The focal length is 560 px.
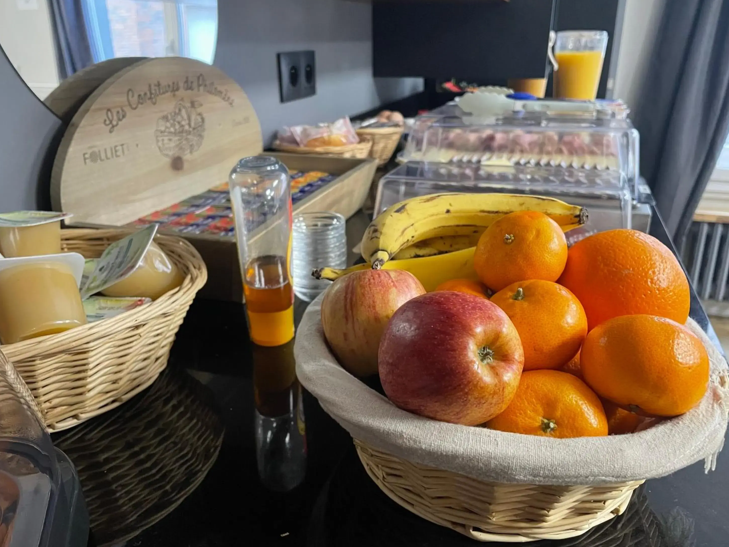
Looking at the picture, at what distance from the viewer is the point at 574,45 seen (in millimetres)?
1580

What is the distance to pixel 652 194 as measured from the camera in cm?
217

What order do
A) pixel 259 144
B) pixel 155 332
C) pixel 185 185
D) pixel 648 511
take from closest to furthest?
pixel 648 511
pixel 155 332
pixel 185 185
pixel 259 144

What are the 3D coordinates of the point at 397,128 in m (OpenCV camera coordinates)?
(0.08, -0.37, 1.43)

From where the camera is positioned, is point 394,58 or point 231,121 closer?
point 231,121

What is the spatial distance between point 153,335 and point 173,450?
11cm

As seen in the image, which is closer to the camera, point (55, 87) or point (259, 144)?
point (55, 87)

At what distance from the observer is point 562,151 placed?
1071 mm

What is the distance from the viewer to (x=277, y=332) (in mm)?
698

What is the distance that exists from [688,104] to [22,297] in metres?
2.25

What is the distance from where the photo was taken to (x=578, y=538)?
436 mm

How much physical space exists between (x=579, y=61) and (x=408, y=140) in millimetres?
696

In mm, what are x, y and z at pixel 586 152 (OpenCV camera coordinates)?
(419, -229, 1063)

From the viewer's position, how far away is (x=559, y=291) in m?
0.47

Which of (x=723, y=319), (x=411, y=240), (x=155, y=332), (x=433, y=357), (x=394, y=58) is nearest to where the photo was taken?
(x=433, y=357)

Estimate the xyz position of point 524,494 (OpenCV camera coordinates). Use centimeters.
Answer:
(11, 15, 38)

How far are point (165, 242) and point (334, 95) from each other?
0.98 metres

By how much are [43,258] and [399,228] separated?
0.38 m

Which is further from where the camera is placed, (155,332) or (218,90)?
(218,90)

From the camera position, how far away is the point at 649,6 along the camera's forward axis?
212 centimetres

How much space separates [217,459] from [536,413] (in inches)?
11.6

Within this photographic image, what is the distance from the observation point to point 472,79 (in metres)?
2.06

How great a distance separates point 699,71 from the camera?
6.65 ft
